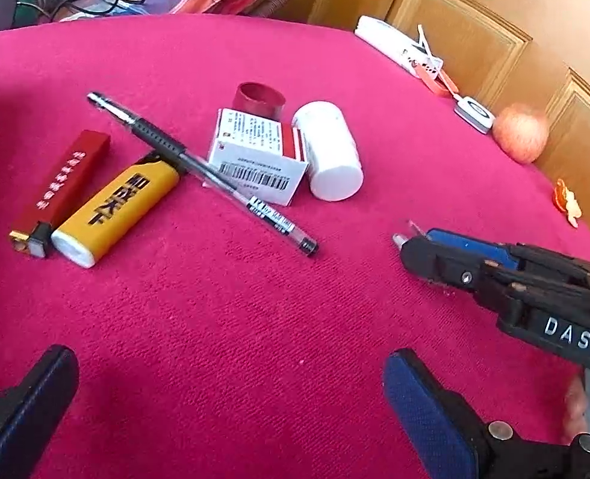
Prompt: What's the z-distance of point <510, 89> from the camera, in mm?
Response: 495 millimeters

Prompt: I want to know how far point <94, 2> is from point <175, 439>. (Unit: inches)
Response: 22.8 inches

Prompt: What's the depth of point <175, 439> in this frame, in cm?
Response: 10.8 centimeters

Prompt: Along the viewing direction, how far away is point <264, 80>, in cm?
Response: 30.8 centimeters

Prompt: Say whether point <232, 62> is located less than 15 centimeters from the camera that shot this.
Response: No

